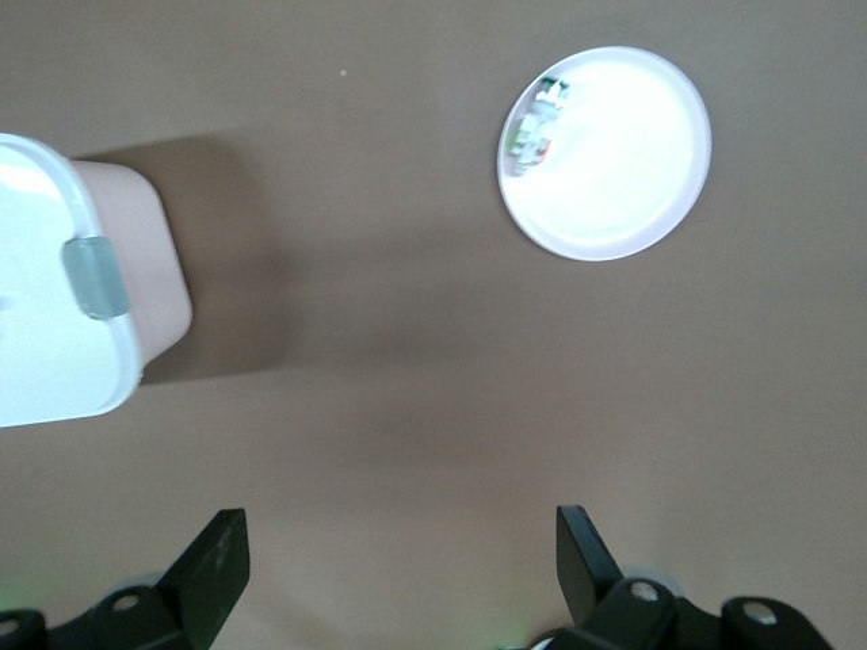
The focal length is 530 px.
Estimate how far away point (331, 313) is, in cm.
56.6
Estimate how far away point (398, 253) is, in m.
0.538
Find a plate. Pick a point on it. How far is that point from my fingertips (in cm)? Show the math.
Where the fingertips would meet: pixel (402, 517), depth ≈ 16.4 cm
Plate: pixel (621, 175), depth ≈ 48.8 cm
Forward = object depth - fingertip depth = 48.8 - 16.4 = 32.4 cm
Right of the fingertips ≈ 18.3 cm
Down from the fingertips ≈ -20.2 cm
Distance = √(forward² + right² + down²) = √(32.4² + 18.3² + (-20.2)²) = 42.3 cm
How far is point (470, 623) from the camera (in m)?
0.668
